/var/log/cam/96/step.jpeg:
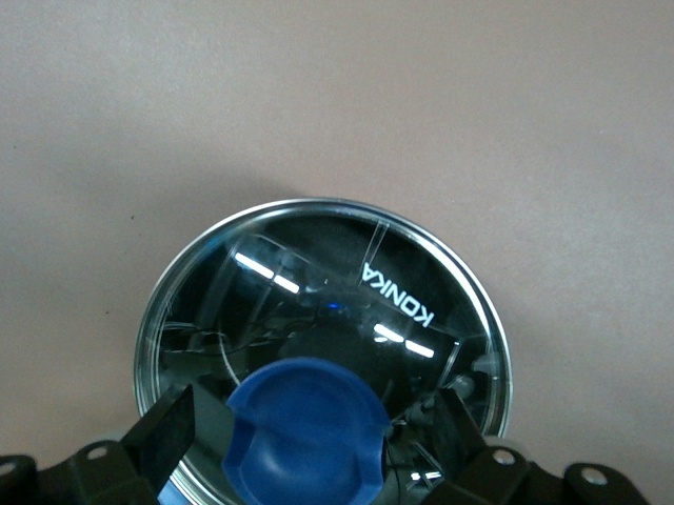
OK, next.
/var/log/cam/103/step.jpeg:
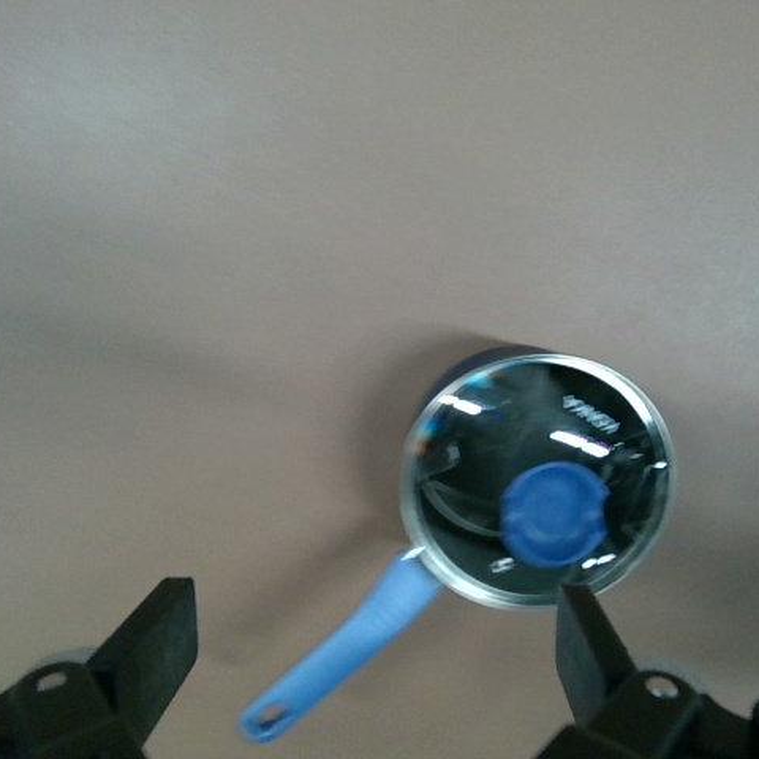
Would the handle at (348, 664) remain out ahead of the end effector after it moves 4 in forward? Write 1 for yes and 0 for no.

1

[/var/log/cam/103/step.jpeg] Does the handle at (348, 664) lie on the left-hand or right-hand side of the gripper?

Left.

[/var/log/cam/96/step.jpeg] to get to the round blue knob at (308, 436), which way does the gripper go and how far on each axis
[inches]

0.1 in left / 0.2 in down / 0.4 in back.

